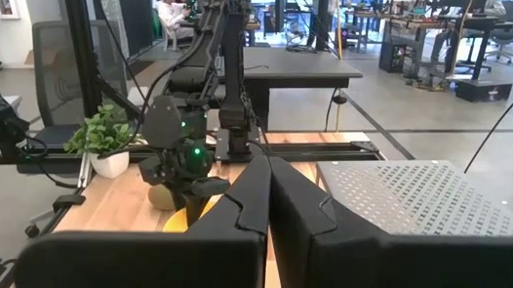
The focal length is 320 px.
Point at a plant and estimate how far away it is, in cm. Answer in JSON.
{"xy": [102, 135], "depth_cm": 72.8}
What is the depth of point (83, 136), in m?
0.735
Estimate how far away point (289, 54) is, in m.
1.538
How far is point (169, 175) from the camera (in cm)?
49.4
